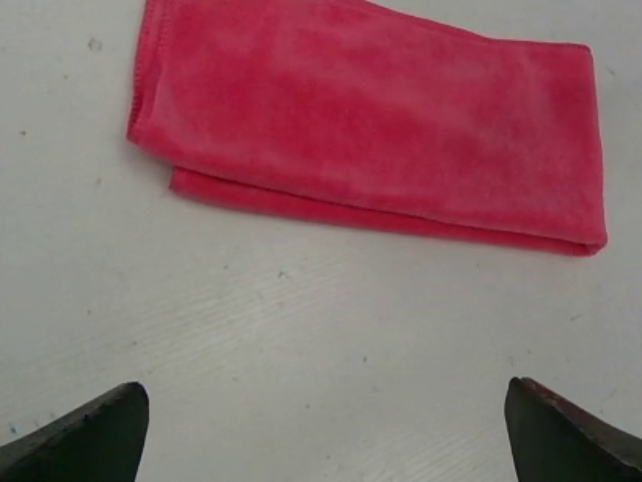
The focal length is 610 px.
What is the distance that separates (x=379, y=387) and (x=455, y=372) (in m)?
0.053

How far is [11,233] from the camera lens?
0.327 metres

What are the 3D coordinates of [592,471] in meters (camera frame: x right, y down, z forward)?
(0.043, 0.036, 0.091)

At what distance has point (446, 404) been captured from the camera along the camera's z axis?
0.367 meters

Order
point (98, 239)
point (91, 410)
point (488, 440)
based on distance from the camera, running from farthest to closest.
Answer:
point (488, 440)
point (98, 239)
point (91, 410)

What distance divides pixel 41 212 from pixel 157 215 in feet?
0.193

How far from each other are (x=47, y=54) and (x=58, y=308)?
0.144 m

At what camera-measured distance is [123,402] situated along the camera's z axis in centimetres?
13.1

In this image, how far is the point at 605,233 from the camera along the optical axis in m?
0.406

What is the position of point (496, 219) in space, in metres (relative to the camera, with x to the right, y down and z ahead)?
(0.115, -0.014, 0.394)

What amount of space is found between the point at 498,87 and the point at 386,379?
0.730 feet

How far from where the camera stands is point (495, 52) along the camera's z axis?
44.2cm

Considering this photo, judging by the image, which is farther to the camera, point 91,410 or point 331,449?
point 331,449

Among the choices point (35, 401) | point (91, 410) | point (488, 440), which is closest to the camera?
point (91, 410)

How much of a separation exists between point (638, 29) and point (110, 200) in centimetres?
43.7

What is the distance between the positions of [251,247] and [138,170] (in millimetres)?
76

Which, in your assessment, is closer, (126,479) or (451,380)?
(126,479)

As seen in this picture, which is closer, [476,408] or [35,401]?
[35,401]

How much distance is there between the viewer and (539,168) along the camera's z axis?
421 mm

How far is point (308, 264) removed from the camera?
1.204ft

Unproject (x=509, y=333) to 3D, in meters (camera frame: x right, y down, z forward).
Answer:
(0.124, 0.061, 0.392)

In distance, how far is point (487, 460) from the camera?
364 mm

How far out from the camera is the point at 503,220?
15.55 inches
